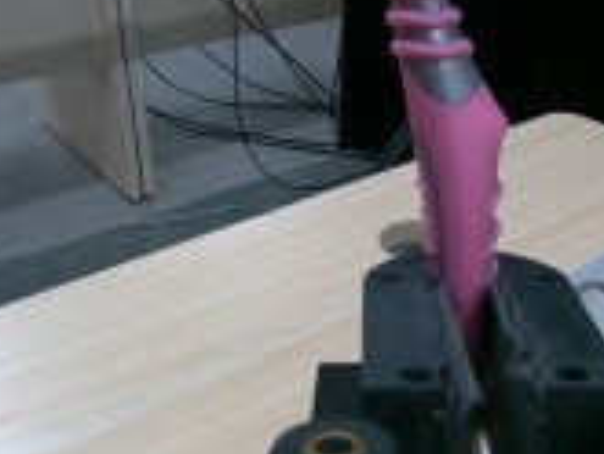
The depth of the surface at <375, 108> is 6 ft.
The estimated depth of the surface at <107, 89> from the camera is 6 ft.
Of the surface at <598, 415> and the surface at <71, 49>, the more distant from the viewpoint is the surface at <71, 49>.
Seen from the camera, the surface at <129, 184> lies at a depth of 6 ft.
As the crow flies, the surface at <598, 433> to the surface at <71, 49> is 5 ft.
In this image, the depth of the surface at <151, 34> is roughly 5 ft.
